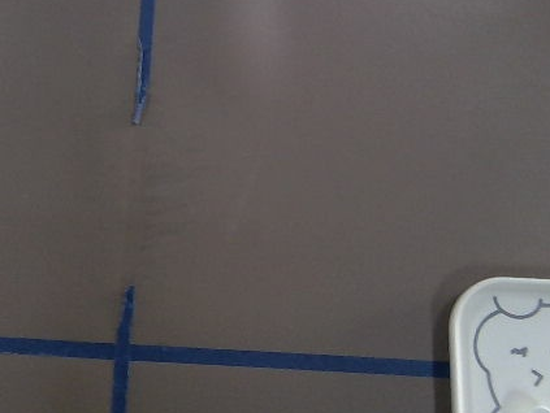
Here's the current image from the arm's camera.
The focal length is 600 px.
Query: If you measured from the camera, would the point at column 503, row 68 or the point at column 14, row 370 be closer?
Result: point at column 14, row 370
Query: At what distance from the camera does the point at column 22, row 29 appear in inches? Digits only.
Result: 15.8
Query: Find the depth of the point at column 451, row 360. I need it in inches. Digits only.
Result: 15.1
